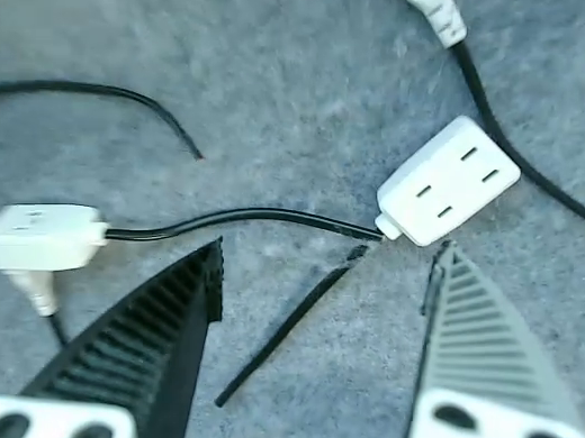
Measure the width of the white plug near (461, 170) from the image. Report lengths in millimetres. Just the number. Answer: 34
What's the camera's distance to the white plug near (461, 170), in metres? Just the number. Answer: 0.206
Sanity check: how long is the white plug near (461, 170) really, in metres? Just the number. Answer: 0.058
